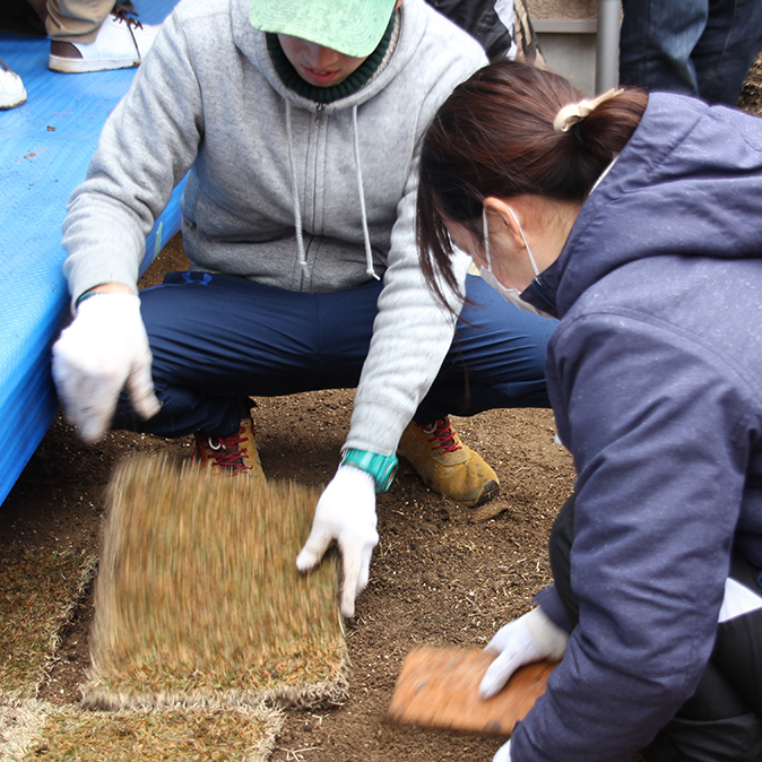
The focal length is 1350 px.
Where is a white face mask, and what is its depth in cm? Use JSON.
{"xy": [494, 279], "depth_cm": 148.1}
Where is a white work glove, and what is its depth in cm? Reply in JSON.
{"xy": [345, 530], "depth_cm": 165.4}
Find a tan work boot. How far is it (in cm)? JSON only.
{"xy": [448, 464], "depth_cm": 200.2}
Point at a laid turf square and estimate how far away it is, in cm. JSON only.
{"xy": [211, 594], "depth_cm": 166.2}
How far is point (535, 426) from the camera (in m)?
2.272
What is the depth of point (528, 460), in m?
2.151
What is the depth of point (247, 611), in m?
1.664
